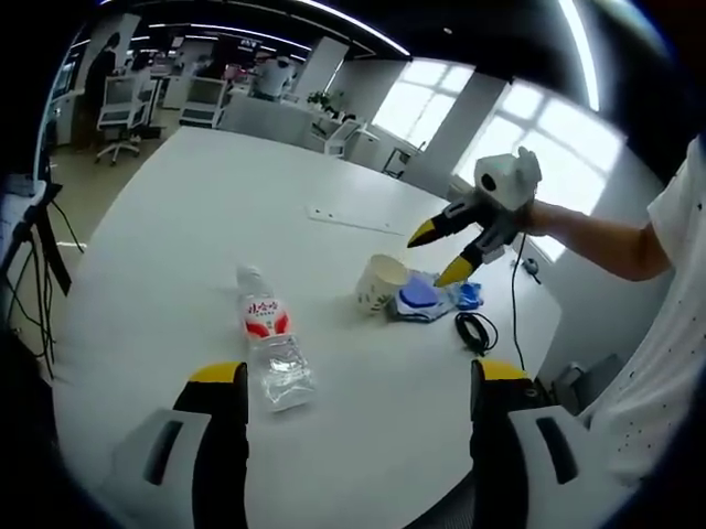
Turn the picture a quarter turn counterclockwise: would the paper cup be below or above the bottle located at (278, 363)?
Above.
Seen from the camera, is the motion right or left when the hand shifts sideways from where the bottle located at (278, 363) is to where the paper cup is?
Right.
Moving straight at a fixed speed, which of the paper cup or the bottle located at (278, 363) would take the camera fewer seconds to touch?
The bottle.
